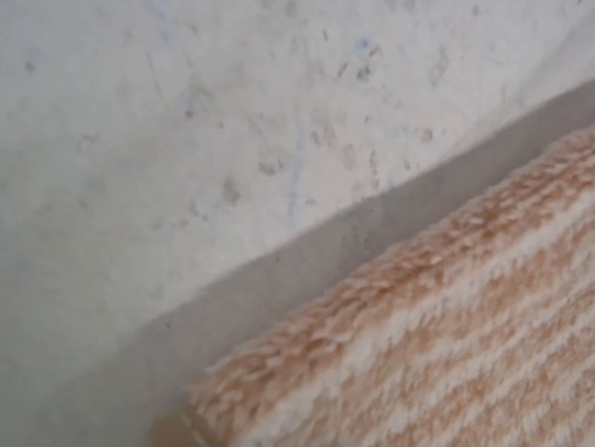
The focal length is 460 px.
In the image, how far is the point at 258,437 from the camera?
7.3 cm

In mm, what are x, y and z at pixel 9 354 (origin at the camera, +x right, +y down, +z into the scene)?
(-41, 18, 66)

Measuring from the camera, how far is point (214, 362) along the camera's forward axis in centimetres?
8.0

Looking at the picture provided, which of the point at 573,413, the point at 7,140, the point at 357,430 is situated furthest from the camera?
the point at 573,413

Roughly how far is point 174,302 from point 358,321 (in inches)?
1.26

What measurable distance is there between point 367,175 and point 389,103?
0.013 meters

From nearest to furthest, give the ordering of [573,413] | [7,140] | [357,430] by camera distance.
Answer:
1. [7,140]
2. [357,430]
3. [573,413]

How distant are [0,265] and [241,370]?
0.039 m

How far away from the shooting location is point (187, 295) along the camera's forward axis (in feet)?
0.251

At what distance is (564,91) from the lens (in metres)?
0.112

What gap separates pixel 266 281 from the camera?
83mm

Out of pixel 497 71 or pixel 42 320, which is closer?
pixel 42 320

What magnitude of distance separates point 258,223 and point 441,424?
0.056 metres

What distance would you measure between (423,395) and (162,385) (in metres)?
0.051

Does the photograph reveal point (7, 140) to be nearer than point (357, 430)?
Yes

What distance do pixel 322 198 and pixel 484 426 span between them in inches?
2.51

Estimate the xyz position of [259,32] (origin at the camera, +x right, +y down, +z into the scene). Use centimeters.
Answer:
(-0.6, -2.8, 7.6)

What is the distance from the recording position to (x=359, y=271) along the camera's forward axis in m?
0.089

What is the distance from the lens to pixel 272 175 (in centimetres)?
8.1

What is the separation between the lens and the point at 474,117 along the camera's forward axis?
0.327 feet

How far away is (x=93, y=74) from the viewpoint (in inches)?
2.62

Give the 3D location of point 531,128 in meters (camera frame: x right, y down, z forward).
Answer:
(0.055, -0.020, 0.108)
